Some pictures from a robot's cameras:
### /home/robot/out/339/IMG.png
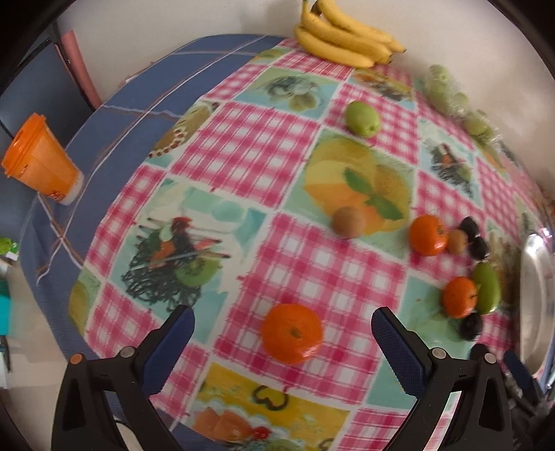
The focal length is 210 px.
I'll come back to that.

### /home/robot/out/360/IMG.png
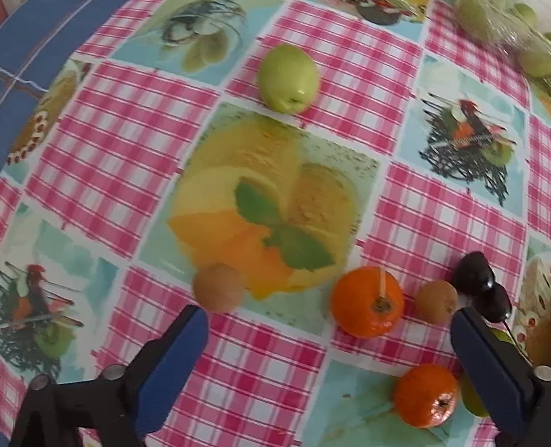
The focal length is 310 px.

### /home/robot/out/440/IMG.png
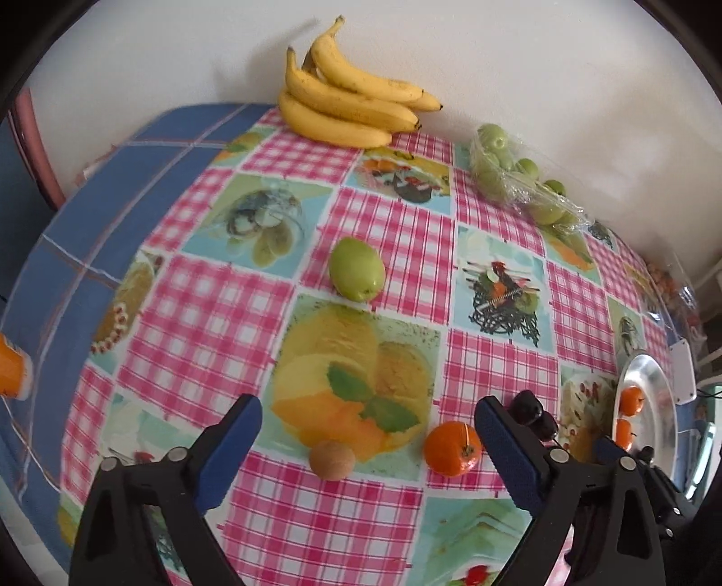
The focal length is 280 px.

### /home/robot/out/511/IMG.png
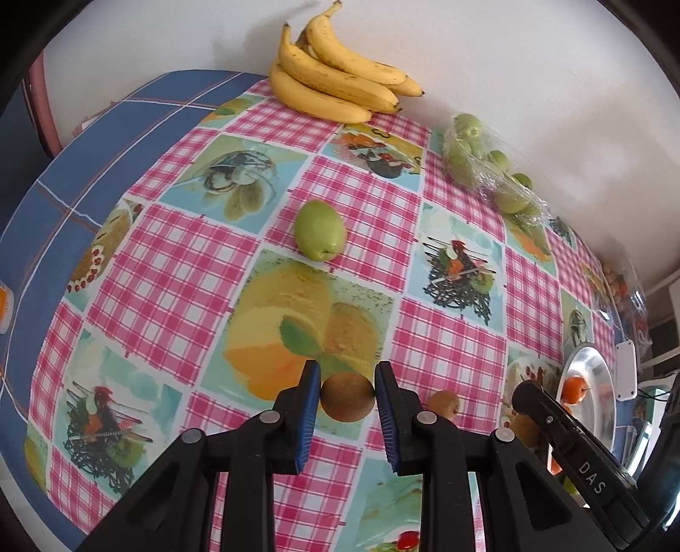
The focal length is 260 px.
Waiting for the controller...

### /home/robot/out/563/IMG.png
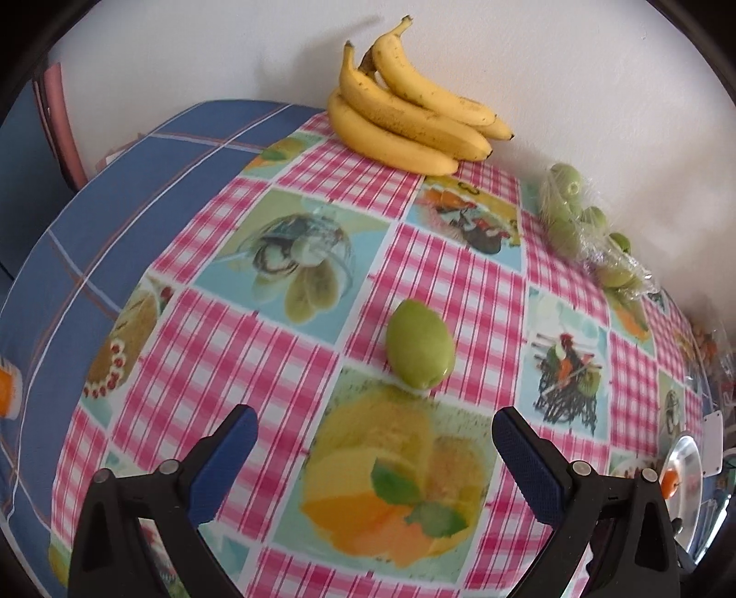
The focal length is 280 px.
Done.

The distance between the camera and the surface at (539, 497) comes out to 65mm.
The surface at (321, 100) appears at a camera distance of 322mm.
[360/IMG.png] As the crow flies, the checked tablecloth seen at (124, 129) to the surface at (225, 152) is 81mm.
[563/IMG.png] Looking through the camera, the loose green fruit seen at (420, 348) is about 146mm away.
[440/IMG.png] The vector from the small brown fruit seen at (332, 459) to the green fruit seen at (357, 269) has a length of 122mm.
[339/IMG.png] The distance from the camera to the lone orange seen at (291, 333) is 115mm.
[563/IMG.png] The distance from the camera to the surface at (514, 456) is 86mm.
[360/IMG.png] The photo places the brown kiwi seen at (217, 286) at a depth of 146mm.
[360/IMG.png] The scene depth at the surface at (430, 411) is 122mm.
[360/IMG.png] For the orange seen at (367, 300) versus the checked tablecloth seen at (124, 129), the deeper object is the checked tablecloth.
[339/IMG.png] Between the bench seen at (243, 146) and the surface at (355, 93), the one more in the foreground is the bench seen at (243, 146).
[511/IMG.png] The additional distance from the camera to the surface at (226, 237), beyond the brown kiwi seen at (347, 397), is 86mm.
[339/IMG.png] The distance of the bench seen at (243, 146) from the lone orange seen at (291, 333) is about 180mm.
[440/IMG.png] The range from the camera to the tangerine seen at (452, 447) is 147mm.
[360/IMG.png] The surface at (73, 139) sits 189mm from the camera.
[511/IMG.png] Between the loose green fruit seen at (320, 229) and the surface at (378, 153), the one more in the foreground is the loose green fruit seen at (320, 229).
